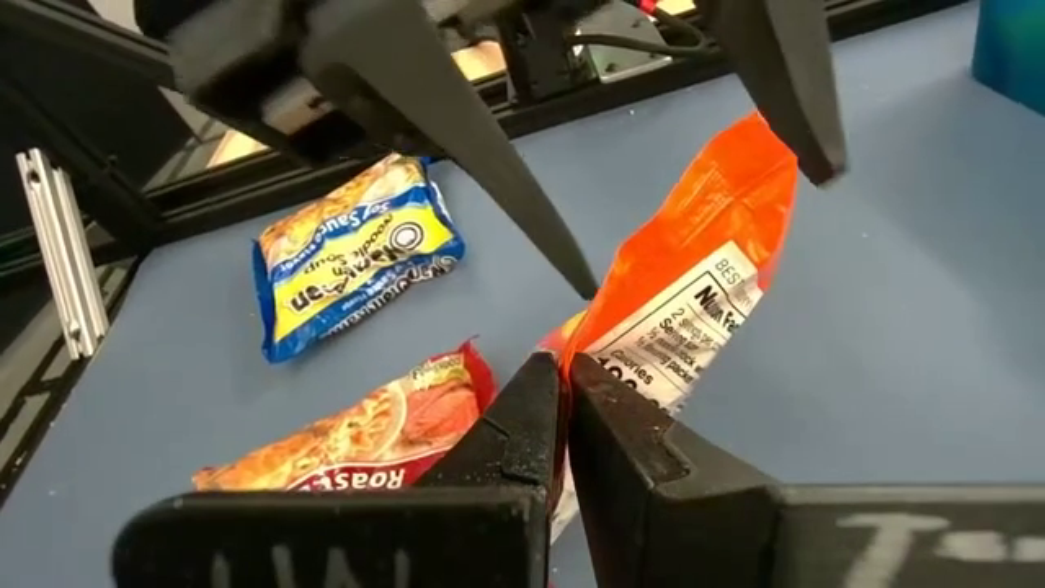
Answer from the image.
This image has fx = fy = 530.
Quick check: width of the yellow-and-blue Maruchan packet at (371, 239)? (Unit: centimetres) 12.4 cm.
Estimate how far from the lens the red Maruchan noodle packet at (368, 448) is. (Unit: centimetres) 21.2 cm.
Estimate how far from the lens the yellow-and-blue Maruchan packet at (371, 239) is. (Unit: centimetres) 32.3 cm.
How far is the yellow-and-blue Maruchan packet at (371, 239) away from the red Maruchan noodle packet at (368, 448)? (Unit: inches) 5.9 in.
